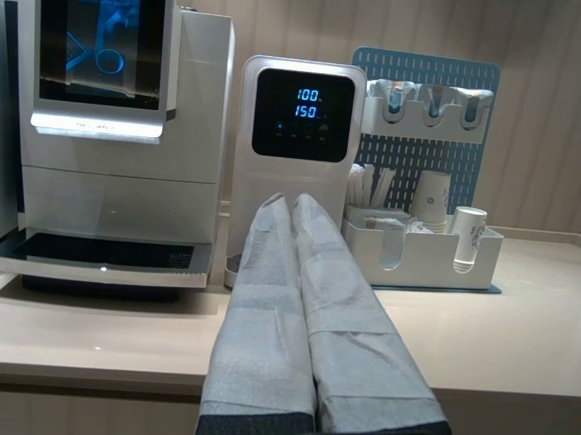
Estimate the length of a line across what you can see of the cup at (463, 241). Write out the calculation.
Actual size: about 10.9 cm
Edges: (455, 268), (473, 208)
Size in pixels = sqrt((473 - 455)^2 + (268 - 208)^2) = 63 px
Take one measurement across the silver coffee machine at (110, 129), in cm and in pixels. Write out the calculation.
Actual size: about 29.4 cm
Edges: (20, 119), (224, 143)
Size in pixels = sqrt((224 - 20)^2 + (143 - 119)^2) = 205 px
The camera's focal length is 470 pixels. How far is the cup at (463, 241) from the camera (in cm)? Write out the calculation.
Depth = focal length * actual size / size in pixels = 470 * 10.9 / 63 = 81.3 cm
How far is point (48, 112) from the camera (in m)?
0.567
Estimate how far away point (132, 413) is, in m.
0.517
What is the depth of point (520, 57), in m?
1.098
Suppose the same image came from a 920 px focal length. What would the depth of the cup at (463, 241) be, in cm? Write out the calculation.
Depth = focal length * actual size / size in pixels = 920 * 10.9 / 63 = 159.2 cm
